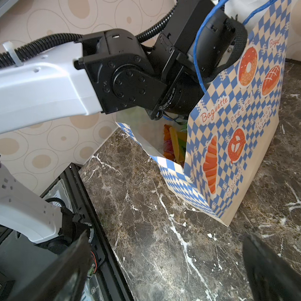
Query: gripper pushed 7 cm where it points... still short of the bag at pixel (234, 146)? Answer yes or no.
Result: Yes
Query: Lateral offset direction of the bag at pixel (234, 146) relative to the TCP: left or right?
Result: Right
